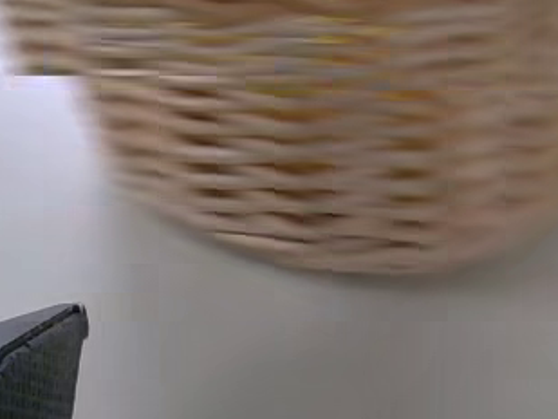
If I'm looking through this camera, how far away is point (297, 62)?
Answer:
0.169 metres.
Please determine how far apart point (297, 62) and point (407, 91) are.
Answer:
0.026 metres.
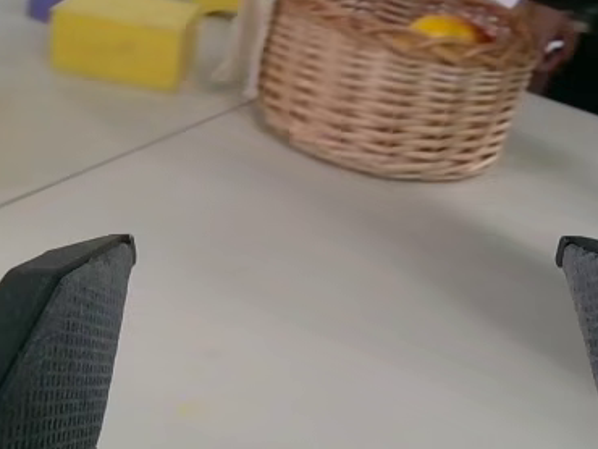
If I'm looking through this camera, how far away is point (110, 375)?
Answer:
0.095 metres.
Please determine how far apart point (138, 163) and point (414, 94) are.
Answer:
0.184 metres.
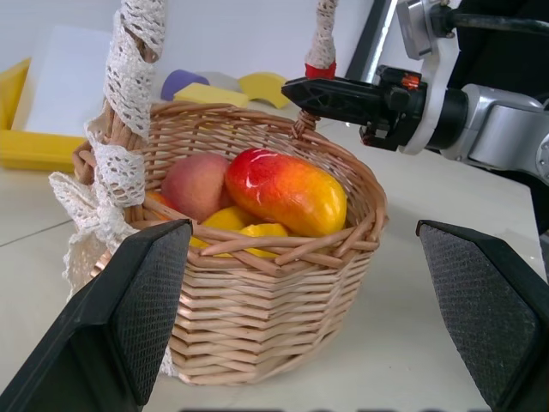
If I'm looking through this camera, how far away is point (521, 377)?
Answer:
0.061 metres.
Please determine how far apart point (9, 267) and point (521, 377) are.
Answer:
0.290 metres.
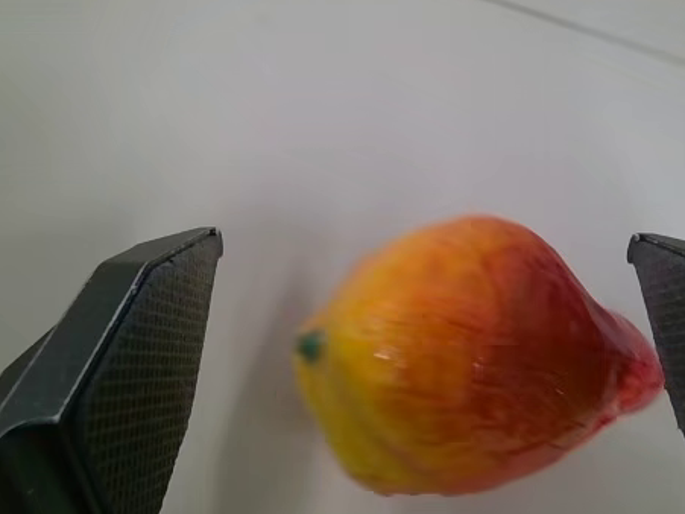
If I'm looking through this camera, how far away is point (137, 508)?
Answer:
0.071 metres.
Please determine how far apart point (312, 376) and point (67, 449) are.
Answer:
0.049 metres.
